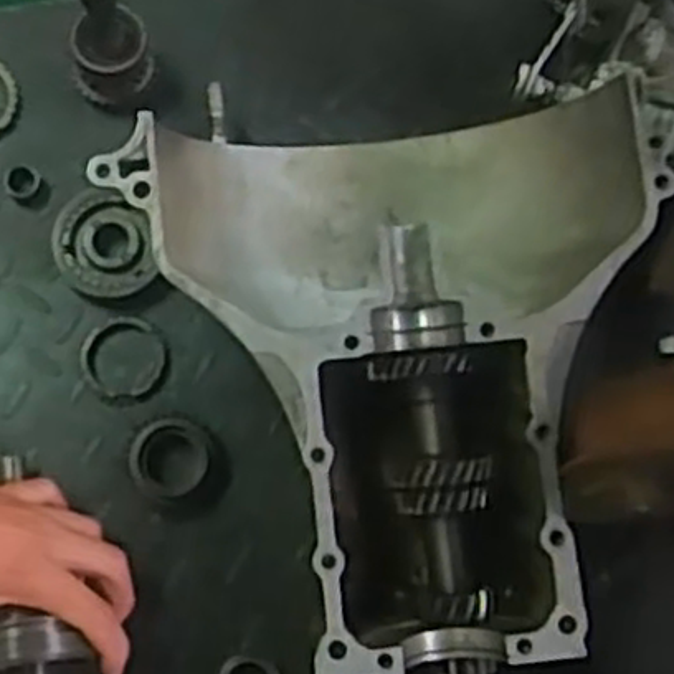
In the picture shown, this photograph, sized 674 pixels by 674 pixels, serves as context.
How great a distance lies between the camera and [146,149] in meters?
0.571

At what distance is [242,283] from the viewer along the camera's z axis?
2.173 ft

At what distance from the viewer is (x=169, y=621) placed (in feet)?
2.145

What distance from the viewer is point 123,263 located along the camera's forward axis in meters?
0.673

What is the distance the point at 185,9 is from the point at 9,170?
0.158 meters

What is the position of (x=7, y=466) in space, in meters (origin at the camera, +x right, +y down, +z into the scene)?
(-0.192, 0.076, 0.644)

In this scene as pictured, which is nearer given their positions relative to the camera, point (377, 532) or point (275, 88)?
point (377, 532)

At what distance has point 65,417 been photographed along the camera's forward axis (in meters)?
0.672

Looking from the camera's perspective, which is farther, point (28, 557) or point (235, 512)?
point (235, 512)

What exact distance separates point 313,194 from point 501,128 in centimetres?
12.2

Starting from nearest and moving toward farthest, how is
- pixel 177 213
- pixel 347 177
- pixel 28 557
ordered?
1. pixel 28 557
2. pixel 177 213
3. pixel 347 177

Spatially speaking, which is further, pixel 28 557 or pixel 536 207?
pixel 536 207

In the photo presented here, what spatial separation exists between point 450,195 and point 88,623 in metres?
0.334

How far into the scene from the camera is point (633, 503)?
0.511 meters

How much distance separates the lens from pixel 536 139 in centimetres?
67.2

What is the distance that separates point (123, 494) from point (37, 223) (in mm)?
176

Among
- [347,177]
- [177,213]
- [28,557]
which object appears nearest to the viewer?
[28,557]

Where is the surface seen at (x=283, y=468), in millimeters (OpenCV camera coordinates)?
(-33, 79, 678)

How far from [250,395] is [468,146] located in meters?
0.206

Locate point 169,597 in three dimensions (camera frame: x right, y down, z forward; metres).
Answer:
(-0.098, 0.152, 0.658)

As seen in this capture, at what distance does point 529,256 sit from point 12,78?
13.56 inches

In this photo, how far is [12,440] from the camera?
2.186ft

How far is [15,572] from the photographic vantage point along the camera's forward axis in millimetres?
553
